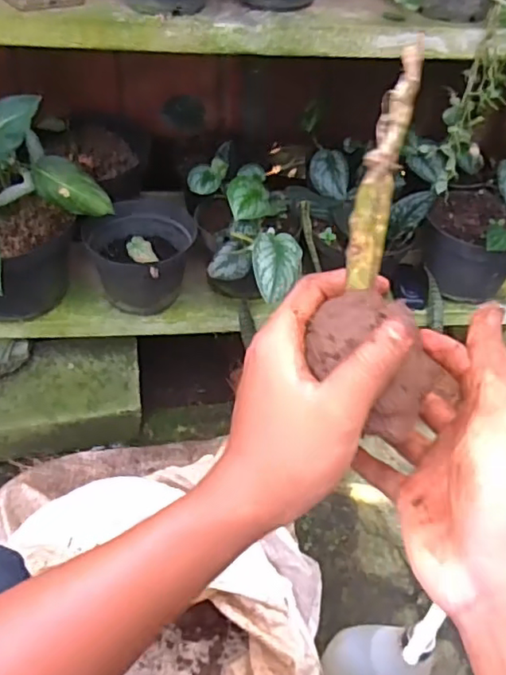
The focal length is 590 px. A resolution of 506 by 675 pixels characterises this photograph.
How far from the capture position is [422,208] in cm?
89.3

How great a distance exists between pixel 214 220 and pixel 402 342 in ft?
2.208

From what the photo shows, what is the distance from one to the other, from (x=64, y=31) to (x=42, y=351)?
0.549 m

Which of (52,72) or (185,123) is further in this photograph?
(52,72)

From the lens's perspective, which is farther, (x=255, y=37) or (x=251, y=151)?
(x=251, y=151)

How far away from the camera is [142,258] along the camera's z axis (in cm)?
83.7

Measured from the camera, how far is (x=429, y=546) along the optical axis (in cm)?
29.4

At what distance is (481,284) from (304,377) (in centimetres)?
76.9

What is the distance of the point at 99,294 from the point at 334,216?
0.412 metres

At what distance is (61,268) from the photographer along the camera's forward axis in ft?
3.033

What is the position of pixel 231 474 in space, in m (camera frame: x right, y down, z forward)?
(-0.011, 0.071, 0.307)

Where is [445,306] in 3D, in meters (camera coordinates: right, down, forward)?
(0.326, -0.052, 1.003)

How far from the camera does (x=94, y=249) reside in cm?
92.4

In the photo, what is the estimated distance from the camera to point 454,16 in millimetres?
695

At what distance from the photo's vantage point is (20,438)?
34.41 inches

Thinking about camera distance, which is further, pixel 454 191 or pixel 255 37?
pixel 454 191

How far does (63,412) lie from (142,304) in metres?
0.213

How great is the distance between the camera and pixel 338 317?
0.307 m

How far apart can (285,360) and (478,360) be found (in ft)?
0.311

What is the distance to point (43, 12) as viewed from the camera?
0.612 m

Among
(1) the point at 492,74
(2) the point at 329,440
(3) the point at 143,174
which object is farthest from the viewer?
(3) the point at 143,174

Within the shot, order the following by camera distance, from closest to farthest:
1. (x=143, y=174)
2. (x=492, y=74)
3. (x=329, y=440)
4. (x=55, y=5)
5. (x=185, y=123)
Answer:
(x=329, y=440), (x=55, y=5), (x=492, y=74), (x=185, y=123), (x=143, y=174)

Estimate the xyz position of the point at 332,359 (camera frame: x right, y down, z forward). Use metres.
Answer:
(0.040, 0.011, 0.302)
